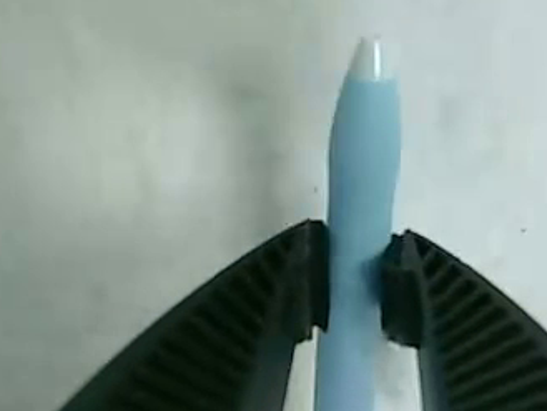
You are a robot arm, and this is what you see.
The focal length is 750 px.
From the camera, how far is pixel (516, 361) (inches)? Approx. 3.8 in
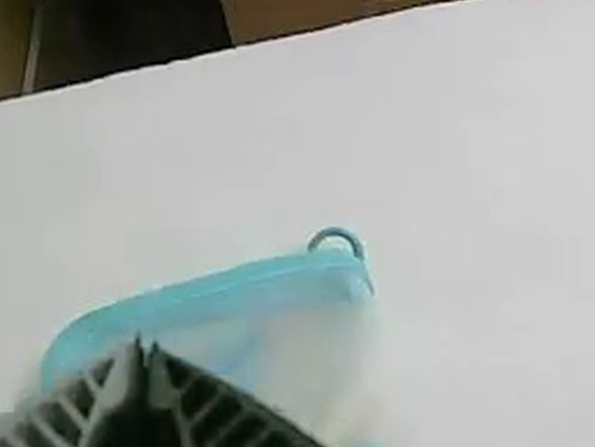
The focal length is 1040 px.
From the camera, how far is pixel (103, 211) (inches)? Approx. 18.9 in
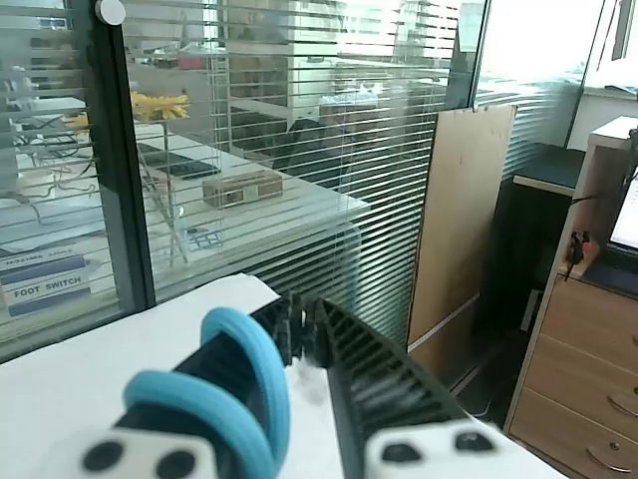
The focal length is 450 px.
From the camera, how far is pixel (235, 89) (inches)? Approx. 28.2 in
